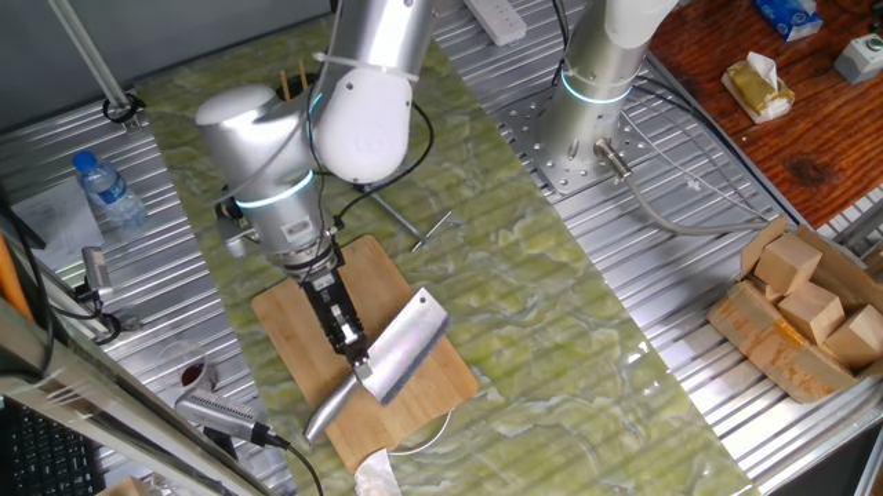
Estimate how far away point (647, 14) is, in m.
0.915
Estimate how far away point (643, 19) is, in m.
0.923
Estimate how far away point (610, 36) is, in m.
0.953
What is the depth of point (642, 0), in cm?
88.6
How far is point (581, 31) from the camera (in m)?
0.999
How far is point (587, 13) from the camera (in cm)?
97.7
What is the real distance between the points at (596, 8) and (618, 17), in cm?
4.6
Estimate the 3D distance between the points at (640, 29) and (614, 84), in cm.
11.8
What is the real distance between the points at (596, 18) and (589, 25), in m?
0.024
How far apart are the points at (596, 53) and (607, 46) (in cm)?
2.5
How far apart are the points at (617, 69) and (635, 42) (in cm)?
5.7
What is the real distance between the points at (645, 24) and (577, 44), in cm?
11.8
